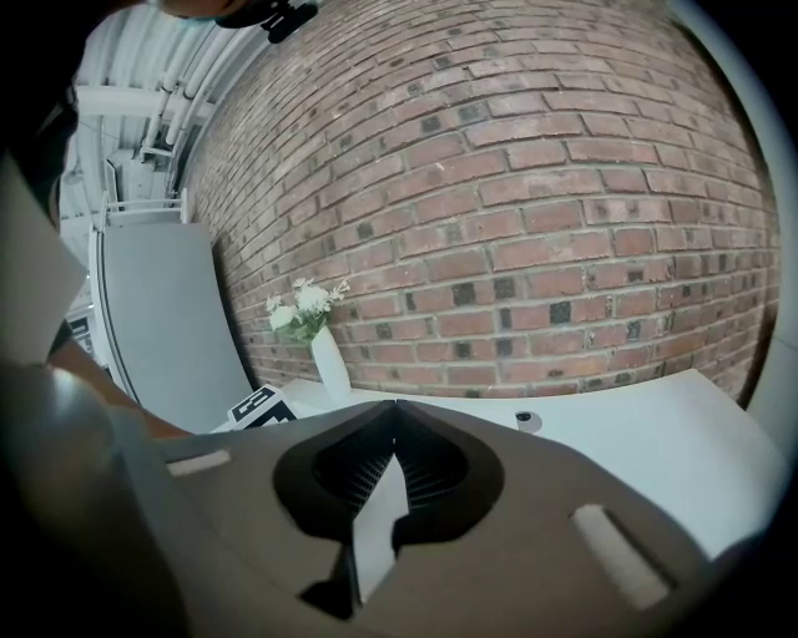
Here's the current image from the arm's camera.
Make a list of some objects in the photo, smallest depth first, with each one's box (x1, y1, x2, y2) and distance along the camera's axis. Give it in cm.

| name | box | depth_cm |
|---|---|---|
| white flower bouquet | [267, 278, 349, 344] | 39.2 |
| white vase | [310, 326, 350, 404] | 47.8 |

